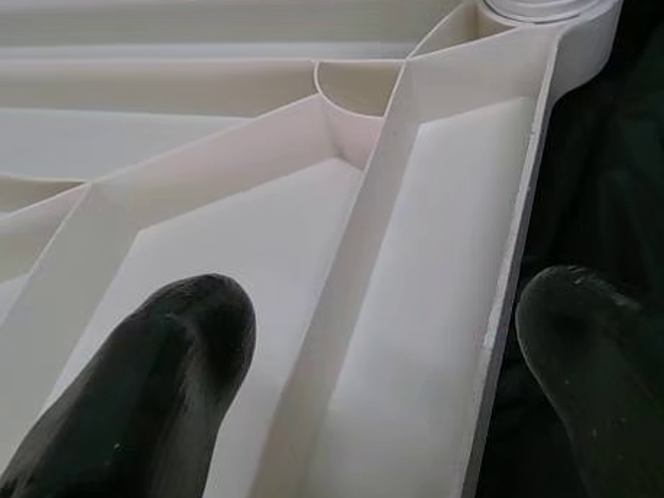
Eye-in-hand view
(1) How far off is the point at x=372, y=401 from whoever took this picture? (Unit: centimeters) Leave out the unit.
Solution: 15.4
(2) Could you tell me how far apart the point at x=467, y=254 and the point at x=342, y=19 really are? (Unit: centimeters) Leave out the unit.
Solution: 11.4
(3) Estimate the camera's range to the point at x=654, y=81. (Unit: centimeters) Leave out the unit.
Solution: 21.2
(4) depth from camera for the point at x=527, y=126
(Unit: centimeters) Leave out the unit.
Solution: 18.8
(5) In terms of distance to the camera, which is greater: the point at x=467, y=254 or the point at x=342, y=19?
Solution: point at x=342, y=19
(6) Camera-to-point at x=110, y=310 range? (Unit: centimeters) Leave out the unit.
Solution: 20.4
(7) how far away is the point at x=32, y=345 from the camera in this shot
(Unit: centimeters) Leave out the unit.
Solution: 18.3
